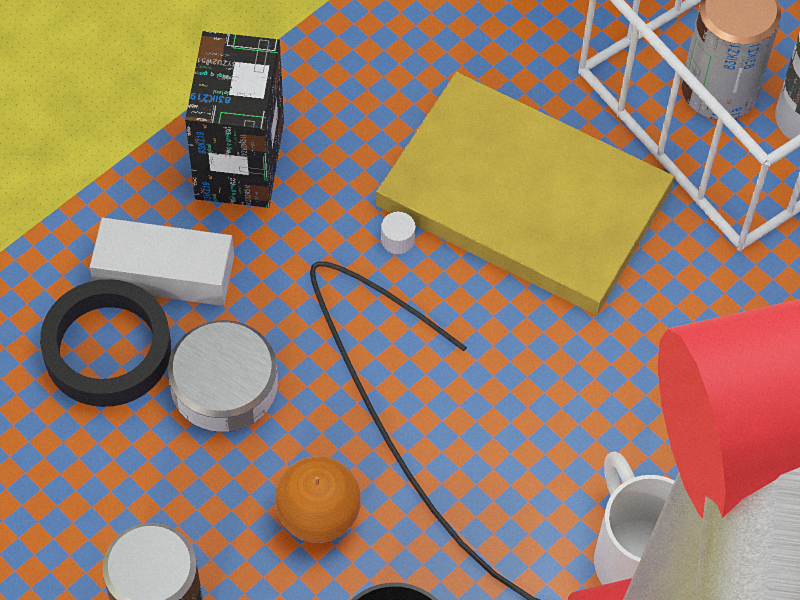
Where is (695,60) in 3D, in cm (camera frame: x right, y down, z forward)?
(24.5, -19.8, 184.5)

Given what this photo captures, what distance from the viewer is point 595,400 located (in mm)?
1769

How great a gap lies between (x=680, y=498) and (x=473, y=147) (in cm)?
69.8

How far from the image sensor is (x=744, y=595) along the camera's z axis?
103.8 centimetres

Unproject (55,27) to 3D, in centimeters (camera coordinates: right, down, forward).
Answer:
(-43.5, -34.4, 281.3)

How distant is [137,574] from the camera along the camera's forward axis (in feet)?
5.129

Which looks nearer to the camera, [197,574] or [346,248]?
[197,574]

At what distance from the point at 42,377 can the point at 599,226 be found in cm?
46.5

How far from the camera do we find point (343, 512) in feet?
5.470

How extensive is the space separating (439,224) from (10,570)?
1.448ft

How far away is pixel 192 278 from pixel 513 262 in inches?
10.21

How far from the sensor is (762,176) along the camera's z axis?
68.16 inches

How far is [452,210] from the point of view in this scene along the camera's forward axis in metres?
1.821

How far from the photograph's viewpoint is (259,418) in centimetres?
175.0

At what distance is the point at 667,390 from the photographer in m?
1.108

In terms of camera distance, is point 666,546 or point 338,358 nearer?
point 666,546

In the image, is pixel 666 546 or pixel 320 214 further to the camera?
pixel 320 214

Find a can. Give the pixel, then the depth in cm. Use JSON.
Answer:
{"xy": [731, 53], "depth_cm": 180.3}
